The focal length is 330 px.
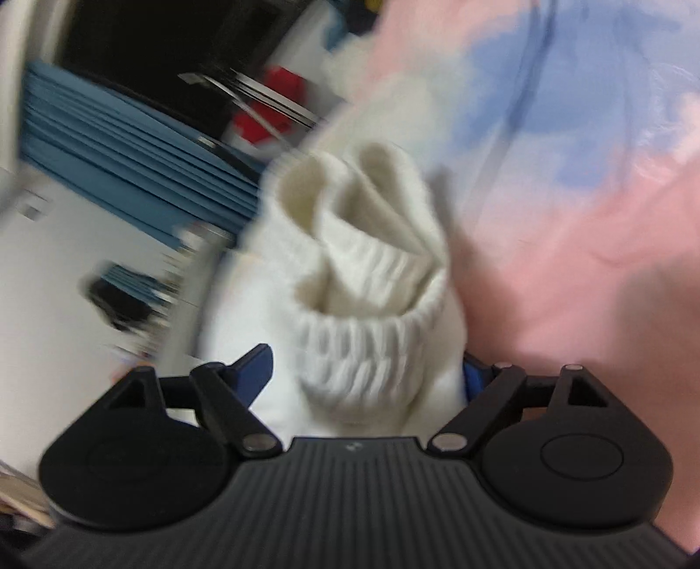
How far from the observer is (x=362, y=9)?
0.98m

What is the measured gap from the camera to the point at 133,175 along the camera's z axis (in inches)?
66.71

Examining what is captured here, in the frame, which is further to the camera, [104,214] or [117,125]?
[104,214]

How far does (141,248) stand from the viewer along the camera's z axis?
1.99 m

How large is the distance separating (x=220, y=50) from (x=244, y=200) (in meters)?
0.97

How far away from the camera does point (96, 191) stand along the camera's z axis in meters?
1.69

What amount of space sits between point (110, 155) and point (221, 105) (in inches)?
32.94

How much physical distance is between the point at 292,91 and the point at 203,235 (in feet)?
3.88

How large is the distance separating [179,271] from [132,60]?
5.006 feet

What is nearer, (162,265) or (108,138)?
(108,138)

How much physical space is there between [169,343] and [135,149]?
124.4 cm

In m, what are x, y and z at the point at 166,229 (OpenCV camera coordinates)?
(-1.369, -0.378, 2.028)

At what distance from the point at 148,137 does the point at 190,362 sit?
1.36m

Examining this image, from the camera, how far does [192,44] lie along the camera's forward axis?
1332mm

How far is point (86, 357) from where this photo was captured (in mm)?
1371

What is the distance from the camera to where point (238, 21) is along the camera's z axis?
1.27 m

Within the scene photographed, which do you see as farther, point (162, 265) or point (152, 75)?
point (162, 265)

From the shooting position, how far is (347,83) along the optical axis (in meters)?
1.11

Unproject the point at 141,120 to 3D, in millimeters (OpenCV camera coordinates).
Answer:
(-1286, -966, 1445)

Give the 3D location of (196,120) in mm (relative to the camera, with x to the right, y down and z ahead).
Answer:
(-1014, -1021, 1679)

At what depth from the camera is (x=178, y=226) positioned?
2023 millimetres
